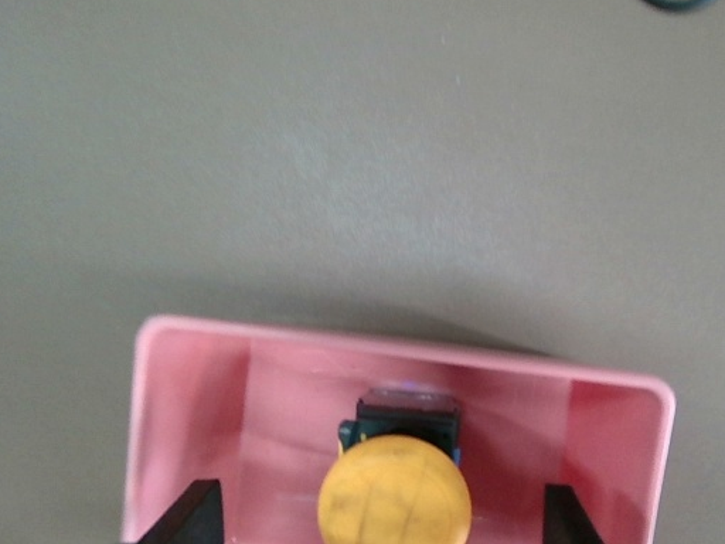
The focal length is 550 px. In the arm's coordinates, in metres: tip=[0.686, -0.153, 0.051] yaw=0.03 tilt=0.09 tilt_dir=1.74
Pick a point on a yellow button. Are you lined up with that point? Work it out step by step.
Yellow button: pixel (392, 509)
Spot straight below the gripper: (388, 497)
Gap right in the picture: about 0.003 m
Gap up in the picture: about 0.008 m (measured in the arm's xy plane; from this camera angle, the point appears below the landing spot)
Picture right, in the arm's axes = (cos(yaw), sin(yaw)) = (cos(0.03), sin(0.03)) = (1.000, 0.030)
Picture up, in the arm's axes = (-sin(yaw), cos(yaw)) = (-0.030, 1.000)
Move = gap right * picture right + gap up * picture up = 0.003 * (1.000, 0.030) + 0.008 * (-0.030, 1.000) = (0.003, 0.008) m
Target = tip + move = (0.686, -0.153) + (0.003, 0.008) = (0.689, -0.145) m
Length of the move = sqrt(0.003^2 + 0.008^2) = 0.009 m
Lined up (within 0.02 m)? 0.009 < 0.02, so yes
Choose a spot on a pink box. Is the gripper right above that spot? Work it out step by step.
Pink box: pixel (180, 381)
Spot straight below the gripper: (388, 497)
Gap right in the picture: about -0.061 m
Gap up in the picture: about 0.036 m
Picture right, in the arm's axes = (cos(yaw), sin(yaw)) = (cos(0.03), sin(0.03)) = (1.000, 0.030)
Picture up, in the arm's axes = (-sin(yaw), cos(yaw)) = (-0.030, 1.000)
Move = gap right * picture right + gap up * picture up = -0.061 * (1.000, 0.030) + 0.036 * (-0.030, 1.000) = (-0.062, 0.034) m
Target = tip + move = (0.686, -0.153) + (-0.062, 0.034) = (0.624, -0.119) m
Length of the move = sqrt((-0.062)^2 + 0.034^2) = 0.071 m
Lined up (within 0.02 m)? 0.071 >= 0.02, so no
